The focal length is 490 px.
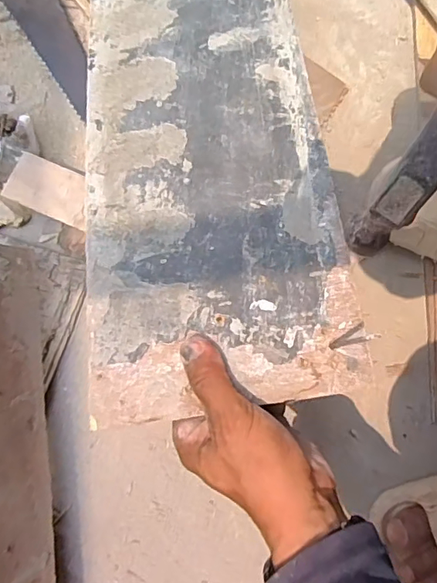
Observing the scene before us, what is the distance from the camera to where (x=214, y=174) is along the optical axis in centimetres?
40.3

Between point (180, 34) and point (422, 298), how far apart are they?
15.12 inches

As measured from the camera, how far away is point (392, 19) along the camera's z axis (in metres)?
0.590

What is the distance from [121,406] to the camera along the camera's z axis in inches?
14.35

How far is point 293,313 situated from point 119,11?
0.352 meters

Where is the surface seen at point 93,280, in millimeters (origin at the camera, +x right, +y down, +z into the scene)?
(-92, -11, 391)

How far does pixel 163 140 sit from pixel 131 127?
0.033m

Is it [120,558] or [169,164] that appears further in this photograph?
[120,558]

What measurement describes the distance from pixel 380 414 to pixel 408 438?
0.039m

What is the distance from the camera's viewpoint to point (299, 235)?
0.376m

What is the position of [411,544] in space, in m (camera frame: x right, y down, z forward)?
(0.190, 0.241, 0.485)

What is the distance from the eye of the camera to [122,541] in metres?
0.561

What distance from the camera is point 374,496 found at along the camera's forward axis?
1.746 ft

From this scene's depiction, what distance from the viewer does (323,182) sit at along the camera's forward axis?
387 millimetres

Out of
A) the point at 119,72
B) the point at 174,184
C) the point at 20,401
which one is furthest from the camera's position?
the point at 20,401

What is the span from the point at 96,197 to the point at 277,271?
0.528 feet

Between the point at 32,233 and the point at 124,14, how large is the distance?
0.893 ft

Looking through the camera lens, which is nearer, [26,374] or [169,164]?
[169,164]

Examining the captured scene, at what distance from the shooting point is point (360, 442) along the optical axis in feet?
1.787

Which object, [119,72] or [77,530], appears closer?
[119,72]

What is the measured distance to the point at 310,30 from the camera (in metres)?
0.601

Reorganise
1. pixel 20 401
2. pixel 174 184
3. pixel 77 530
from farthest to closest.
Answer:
pixel 77 530
pixel 20 401
pixel 174 184

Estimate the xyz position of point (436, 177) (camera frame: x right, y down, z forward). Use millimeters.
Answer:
(109, -57, 228)
